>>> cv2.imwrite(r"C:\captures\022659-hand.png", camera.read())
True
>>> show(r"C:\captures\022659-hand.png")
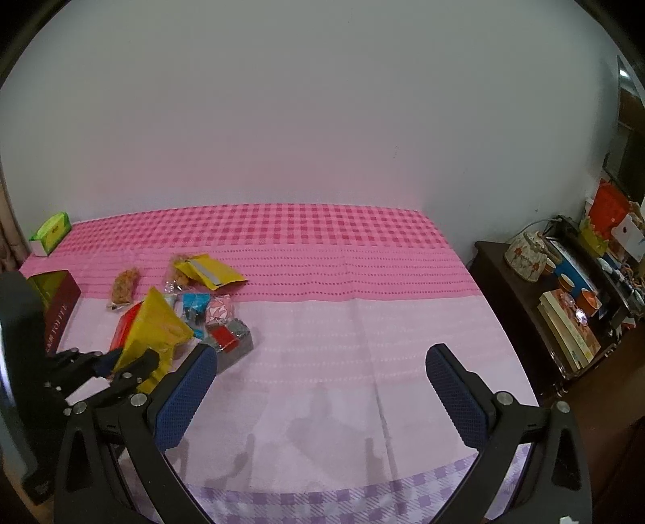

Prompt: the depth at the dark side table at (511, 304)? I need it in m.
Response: The dark side table at (511, 304) appears at a camera distance of 0.500 meters.

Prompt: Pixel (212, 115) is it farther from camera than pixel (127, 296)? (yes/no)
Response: Yes

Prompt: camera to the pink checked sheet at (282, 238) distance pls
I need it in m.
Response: The distance between the lens and the pink checked sheet at (282, 238) is 0.448 meters.

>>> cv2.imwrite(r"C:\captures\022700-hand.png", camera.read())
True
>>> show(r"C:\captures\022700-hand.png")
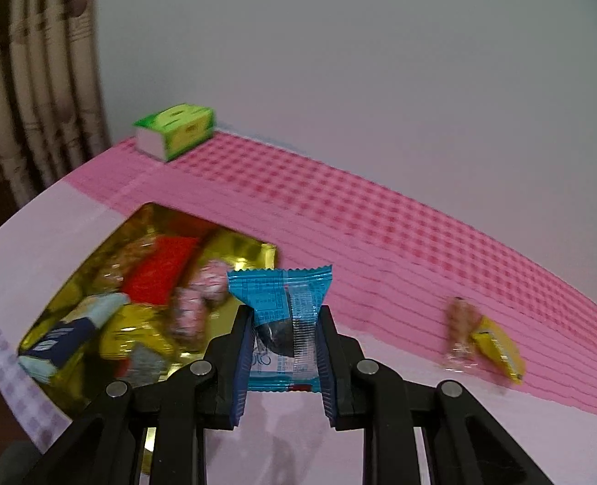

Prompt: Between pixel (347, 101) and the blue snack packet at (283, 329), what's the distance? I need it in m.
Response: A straight line from pixel (347, 101) to the blue snack packet at (283, 329) would be 0.429 meters long.

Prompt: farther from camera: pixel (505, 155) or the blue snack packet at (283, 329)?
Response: Measured from the camera, the farther of pixel (505, 155) and the blue snack packet at (283, 329) is pixel (505, 155).

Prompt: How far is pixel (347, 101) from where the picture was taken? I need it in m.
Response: The distance between the lens and pixel (347, 101) is 0.427 meters.

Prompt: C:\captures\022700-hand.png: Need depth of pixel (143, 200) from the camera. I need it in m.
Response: Along the camera's viewing axis, pixel (143, 200) is 0.371 meters out.

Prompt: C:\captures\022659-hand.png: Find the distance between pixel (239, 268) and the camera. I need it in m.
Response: Measured from the camera, pixel (239, 268) is 0.382 meters away.

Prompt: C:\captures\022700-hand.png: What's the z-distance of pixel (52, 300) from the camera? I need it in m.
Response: From the lens, pixel (52, 300) is about 0.185 meters away.

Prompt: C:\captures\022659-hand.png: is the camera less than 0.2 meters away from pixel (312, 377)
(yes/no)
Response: No

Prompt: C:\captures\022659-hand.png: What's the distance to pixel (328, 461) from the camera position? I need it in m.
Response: Looking through the camera, pixel (328, 461) is about 0.189 meters away.

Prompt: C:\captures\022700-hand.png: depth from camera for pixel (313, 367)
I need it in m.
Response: As far as I can tell, pixel (313, 367) is 0.107 meters from the camera.

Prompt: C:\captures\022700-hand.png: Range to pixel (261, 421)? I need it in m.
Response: The camera is separated from pixel (261, 421) by 0.205 meters.

